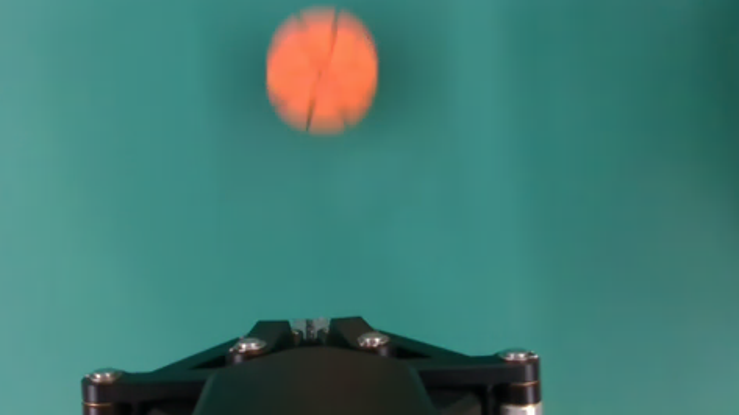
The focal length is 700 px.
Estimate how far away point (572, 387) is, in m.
0.433
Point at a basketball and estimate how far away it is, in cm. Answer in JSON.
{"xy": [321, 56], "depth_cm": 36.7}
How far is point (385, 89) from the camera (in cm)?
42.0
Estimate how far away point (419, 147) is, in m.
0.422
